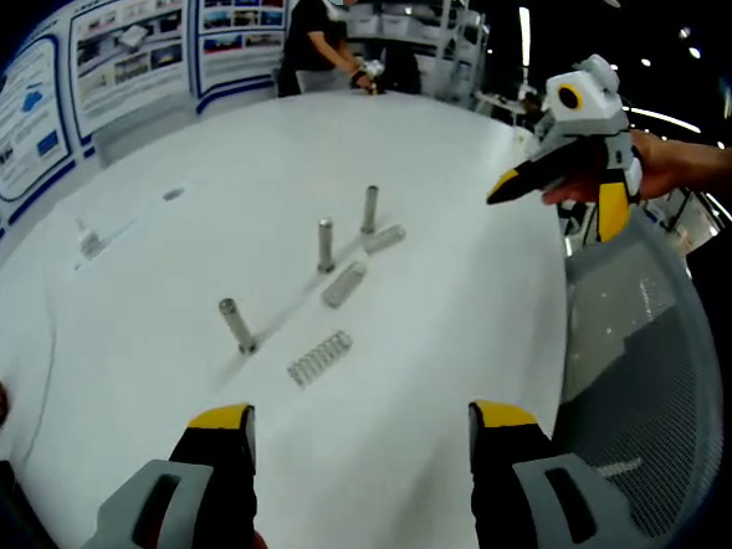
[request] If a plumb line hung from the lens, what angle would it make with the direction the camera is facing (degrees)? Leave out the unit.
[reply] 44
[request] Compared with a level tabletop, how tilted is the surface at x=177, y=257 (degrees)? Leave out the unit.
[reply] 0
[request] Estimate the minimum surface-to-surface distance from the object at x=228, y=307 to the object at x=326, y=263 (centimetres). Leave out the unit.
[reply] 9.4
